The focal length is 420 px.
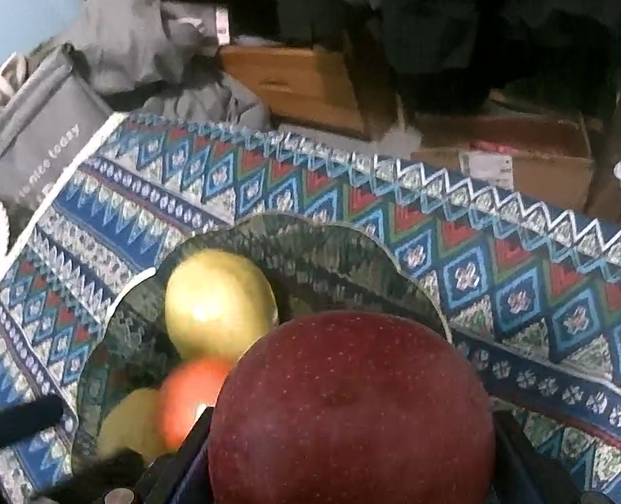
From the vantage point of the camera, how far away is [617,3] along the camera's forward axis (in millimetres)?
282

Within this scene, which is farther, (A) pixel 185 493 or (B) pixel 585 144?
(B) pixel 585 144

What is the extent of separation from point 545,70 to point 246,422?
0.645 m

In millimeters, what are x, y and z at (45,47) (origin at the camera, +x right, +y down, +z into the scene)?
(-546, -435, 653)

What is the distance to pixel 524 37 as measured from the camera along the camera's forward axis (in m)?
0.417

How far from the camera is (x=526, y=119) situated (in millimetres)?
581

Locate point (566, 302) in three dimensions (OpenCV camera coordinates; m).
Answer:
(0.141, 0.024, 0.200)

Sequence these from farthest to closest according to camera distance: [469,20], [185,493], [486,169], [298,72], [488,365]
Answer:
[298,72]
[486,169]
[469,20]
[488,365]
[185,493]

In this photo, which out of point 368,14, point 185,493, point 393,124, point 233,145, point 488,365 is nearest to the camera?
point 185,493

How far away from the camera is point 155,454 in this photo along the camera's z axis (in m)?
0.199

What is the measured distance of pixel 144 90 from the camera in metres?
0.730

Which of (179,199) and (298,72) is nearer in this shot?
(179,199)

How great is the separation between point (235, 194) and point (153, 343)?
13.2 cm

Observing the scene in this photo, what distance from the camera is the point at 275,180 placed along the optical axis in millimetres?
318

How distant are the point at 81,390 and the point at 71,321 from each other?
0.423 feet

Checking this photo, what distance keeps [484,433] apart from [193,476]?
0.069m

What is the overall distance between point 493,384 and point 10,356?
0.447m

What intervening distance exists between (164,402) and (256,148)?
0.702 feet

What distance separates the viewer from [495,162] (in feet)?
1.782

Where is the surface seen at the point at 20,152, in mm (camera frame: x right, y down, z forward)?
(-386, -144, 448)

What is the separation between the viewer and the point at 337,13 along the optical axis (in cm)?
47.9

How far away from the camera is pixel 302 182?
1.001ft
